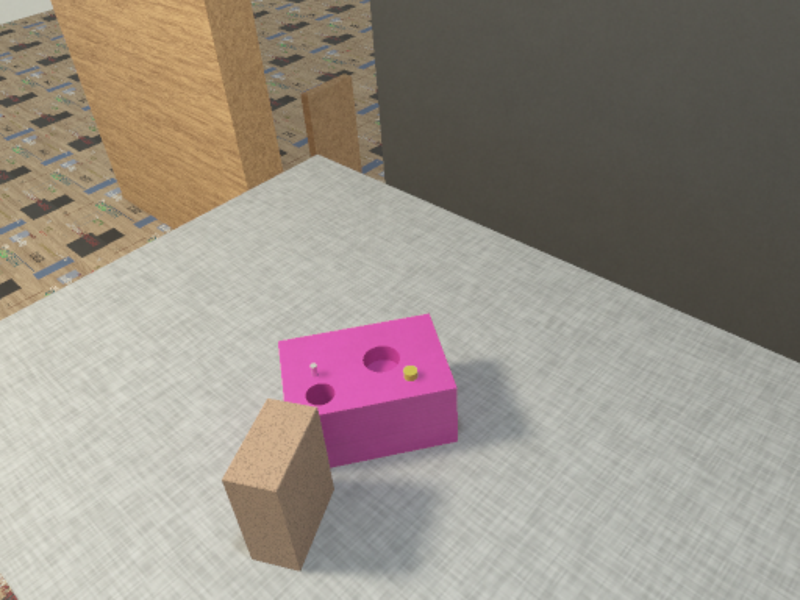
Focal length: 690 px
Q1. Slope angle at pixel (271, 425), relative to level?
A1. 0°

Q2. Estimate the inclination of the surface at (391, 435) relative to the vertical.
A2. 0°

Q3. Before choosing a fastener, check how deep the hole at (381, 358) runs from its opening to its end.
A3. 0.019 m

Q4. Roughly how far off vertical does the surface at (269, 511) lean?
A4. 0°

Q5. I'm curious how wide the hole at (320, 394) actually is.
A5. 0.027 m

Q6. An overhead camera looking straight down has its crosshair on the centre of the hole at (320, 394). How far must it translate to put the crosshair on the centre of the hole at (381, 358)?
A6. 0.070 m

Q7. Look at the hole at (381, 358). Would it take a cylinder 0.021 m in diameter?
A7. yes

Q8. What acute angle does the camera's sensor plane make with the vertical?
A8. 40°

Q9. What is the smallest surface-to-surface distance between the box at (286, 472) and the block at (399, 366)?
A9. 0.008 m

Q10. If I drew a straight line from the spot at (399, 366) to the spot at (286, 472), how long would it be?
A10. 0.170 m

